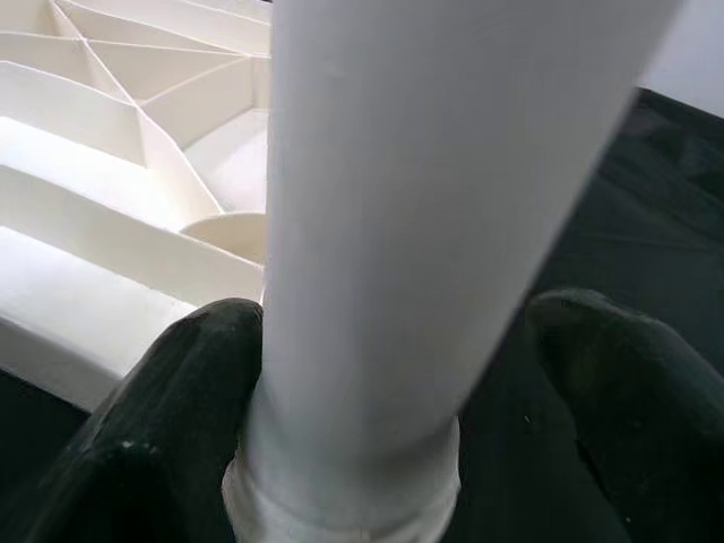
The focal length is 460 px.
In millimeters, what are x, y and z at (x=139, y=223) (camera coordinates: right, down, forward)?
(-64, -13, 128)

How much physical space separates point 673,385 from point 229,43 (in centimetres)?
31.9

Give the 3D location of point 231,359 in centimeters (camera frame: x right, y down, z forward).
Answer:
(-2.0, 1.4, 6.9)

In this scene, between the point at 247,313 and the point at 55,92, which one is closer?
the point at 247,313

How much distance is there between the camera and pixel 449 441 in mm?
78

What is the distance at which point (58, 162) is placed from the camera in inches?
7.30

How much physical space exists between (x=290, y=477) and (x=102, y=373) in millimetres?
68

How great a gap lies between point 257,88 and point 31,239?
16.0 centimetres

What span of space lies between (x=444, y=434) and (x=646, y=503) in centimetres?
2.9

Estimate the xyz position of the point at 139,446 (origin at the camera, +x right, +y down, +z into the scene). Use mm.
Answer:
(-26, 21, 53)

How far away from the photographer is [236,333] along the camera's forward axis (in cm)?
7.3

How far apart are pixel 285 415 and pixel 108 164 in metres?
0.170

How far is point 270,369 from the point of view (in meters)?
0.072

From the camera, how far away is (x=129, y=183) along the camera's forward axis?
0.615 ft

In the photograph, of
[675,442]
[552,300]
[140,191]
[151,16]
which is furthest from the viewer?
[151,16]

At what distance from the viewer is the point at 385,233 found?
4.9 centimetres

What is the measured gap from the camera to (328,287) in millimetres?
54

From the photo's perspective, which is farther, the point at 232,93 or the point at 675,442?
the point at 232,93

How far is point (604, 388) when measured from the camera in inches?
2.81

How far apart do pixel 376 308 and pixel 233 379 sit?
29 millimetres

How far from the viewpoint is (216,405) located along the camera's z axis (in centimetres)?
6.1

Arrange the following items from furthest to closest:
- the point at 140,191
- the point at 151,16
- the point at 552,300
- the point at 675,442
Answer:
the point at 151,16, the point at 140,191, the point at 552,300, the point at 675,442

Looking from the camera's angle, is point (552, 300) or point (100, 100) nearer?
point (552, 300)
